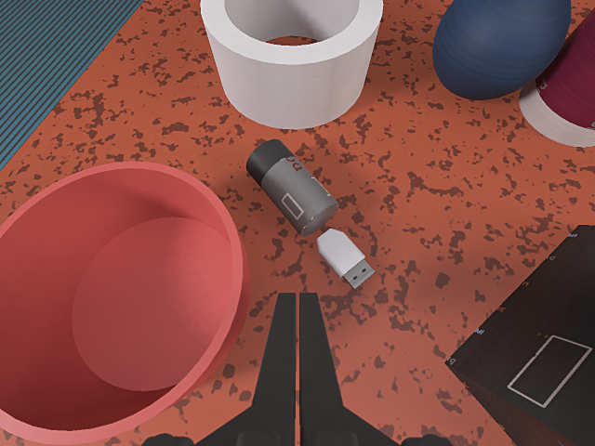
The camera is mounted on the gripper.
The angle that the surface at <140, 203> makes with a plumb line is 6 deg.
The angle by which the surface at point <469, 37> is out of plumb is 25 deg.
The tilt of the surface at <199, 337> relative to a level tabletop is 0 deg.
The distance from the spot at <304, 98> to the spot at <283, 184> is 56 millimeters.
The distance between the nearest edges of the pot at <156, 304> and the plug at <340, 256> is 37 millimeters.
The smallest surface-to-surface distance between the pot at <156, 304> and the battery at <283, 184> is 26 millimeters.
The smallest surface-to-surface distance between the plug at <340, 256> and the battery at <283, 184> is 5 millimeters.
